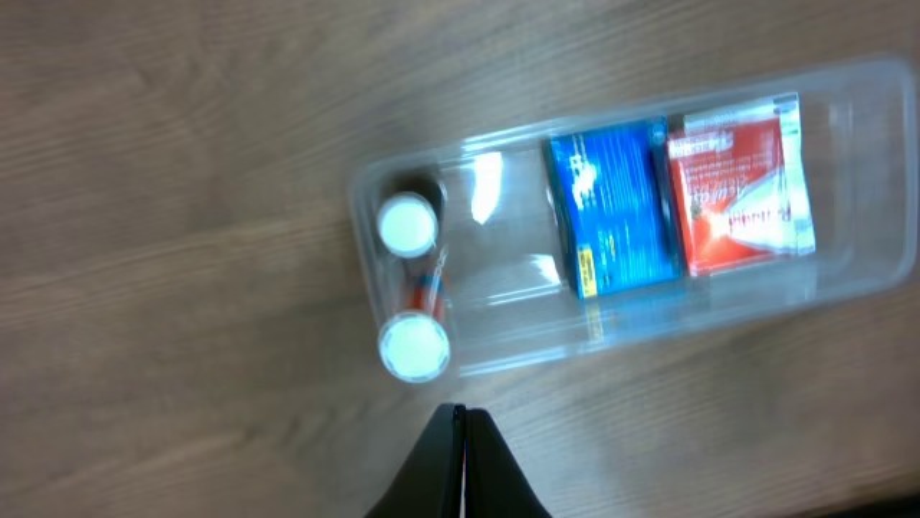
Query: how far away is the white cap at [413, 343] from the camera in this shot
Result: 20.3 centimetres.
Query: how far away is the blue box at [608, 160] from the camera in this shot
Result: 31.6 centimetres.
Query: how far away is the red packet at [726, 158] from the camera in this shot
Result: 28.3 centimetres.
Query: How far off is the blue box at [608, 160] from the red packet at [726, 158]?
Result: 7.1 centimetres.
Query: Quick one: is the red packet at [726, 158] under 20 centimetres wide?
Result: Yes.
